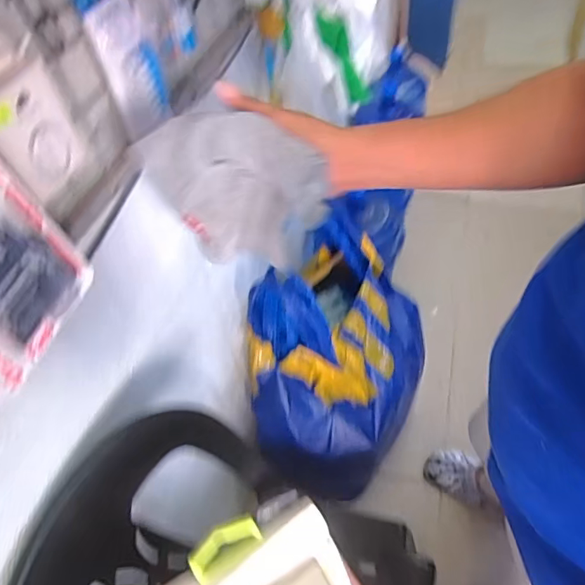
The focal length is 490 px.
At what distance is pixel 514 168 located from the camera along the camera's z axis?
1.338 feet

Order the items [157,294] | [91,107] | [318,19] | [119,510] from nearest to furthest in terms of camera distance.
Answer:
[91,107] < [119,510] < [157,294] < [318,19]

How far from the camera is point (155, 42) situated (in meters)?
0.605

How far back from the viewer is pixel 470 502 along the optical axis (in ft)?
3.783

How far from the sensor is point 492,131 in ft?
1.300

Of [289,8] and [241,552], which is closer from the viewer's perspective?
[241,552]

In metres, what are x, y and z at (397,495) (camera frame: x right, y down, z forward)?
(0.278, 0.536, 1.239)

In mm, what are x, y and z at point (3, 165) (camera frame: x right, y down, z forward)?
(-200, -88, 366)

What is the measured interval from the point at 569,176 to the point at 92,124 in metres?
0.492

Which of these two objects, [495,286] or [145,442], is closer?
[145,442]

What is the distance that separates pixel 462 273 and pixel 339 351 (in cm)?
81.4

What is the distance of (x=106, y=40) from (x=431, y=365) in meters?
1.187

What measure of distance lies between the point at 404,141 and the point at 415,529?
105.6 cm

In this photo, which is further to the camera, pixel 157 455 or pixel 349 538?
pixel 349 538

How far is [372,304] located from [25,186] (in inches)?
31.29

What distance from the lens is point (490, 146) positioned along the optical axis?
40.3 cm

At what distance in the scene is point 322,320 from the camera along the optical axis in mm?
924

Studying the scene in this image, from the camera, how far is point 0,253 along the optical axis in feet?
1.141

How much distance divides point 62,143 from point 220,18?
56.8cm

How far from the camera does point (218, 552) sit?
0.240 metres

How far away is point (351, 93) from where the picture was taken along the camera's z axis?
3.528ft

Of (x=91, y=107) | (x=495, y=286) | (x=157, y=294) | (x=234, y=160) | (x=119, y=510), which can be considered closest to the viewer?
(x=234, y=160)

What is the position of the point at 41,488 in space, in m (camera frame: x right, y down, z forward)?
(-0.279, 0.221, 0.569)
